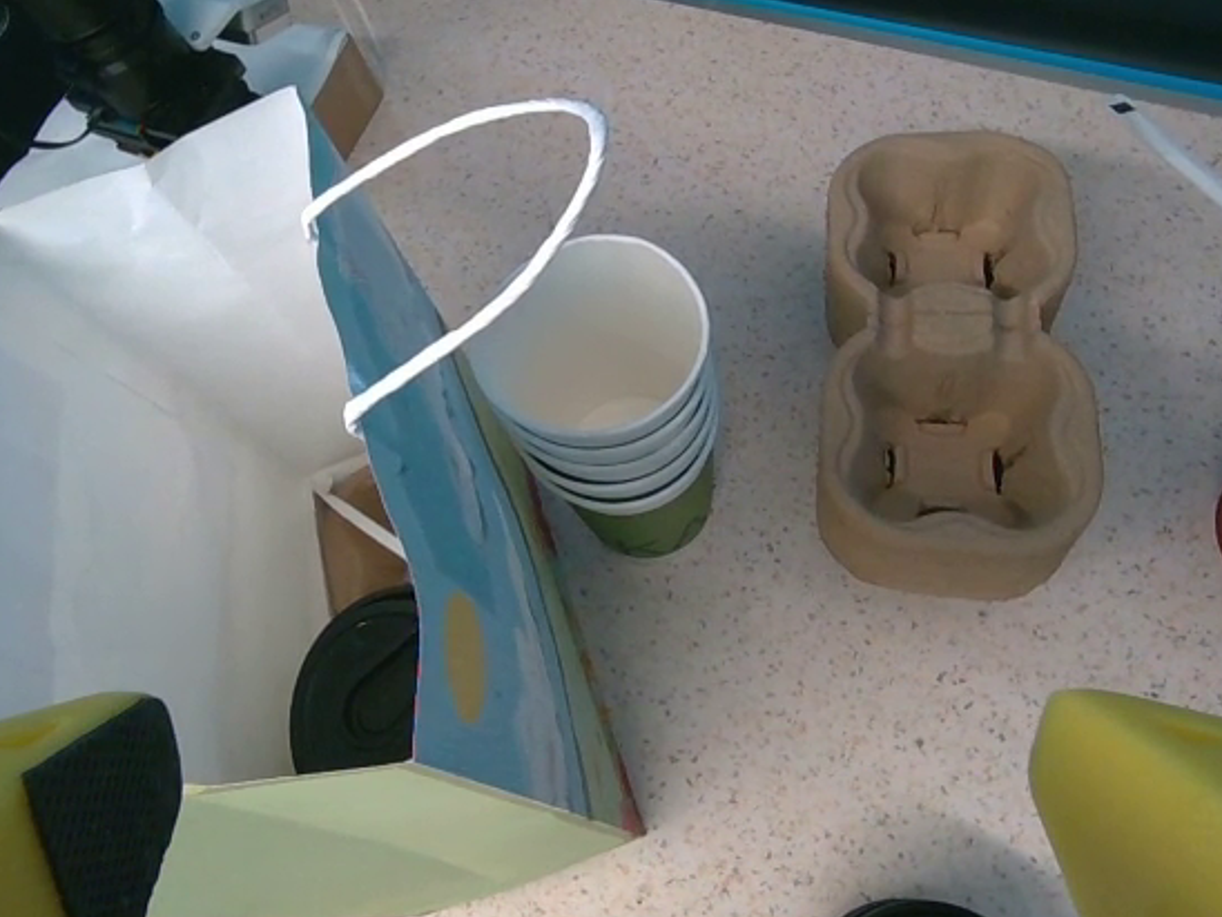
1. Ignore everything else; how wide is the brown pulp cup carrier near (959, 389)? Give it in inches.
That'd be about 3.8 in.
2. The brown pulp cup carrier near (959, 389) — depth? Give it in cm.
The depth is 38.1 cm.
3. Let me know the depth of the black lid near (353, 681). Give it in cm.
The depth is 30.7 cm.
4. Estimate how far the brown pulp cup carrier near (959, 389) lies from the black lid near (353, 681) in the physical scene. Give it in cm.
Around 27.7 cm, point to point.
